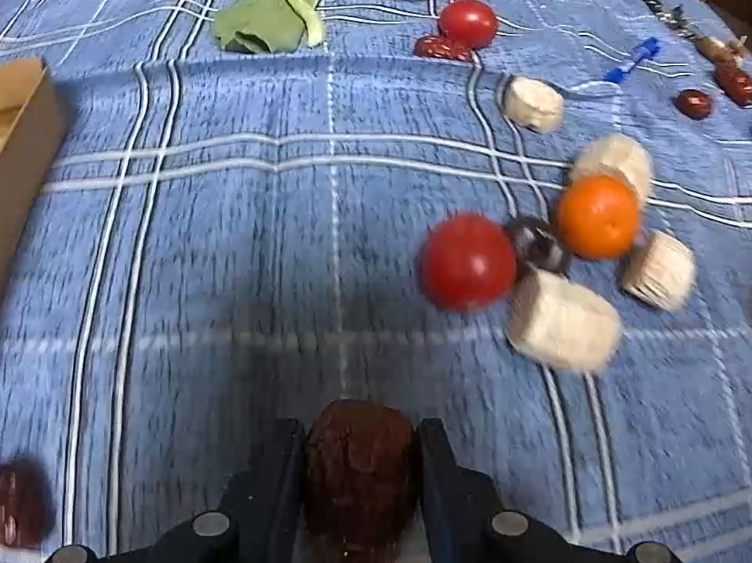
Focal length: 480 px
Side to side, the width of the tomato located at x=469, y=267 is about 2.9 centimetres.
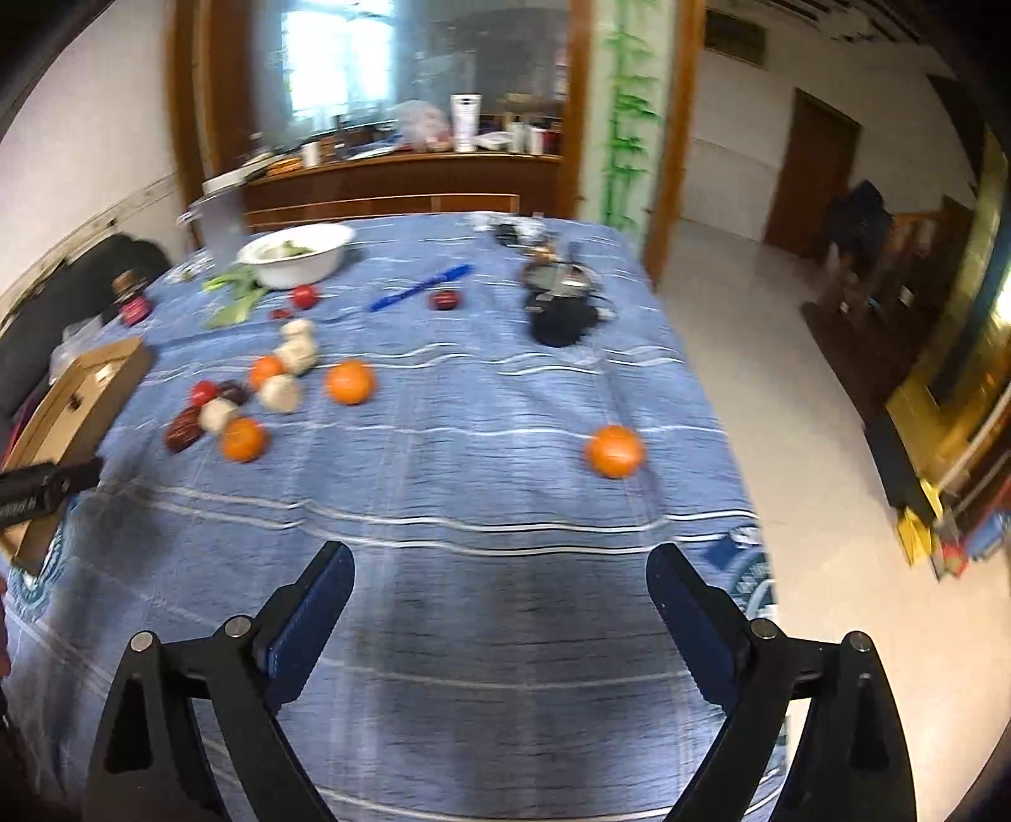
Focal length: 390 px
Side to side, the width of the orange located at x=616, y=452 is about 3.3 centimetres.
